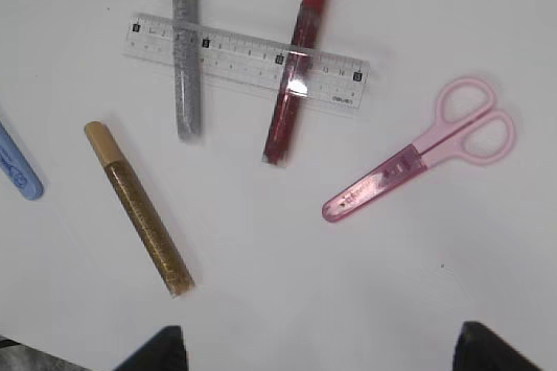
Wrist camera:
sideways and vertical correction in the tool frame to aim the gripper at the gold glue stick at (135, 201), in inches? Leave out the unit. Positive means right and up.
[-4.5, -1.9]
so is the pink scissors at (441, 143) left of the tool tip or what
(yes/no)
No
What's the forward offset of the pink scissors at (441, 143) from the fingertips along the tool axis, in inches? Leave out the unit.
7.8
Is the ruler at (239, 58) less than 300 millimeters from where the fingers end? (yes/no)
Yes
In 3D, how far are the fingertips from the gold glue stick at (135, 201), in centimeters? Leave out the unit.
25.3
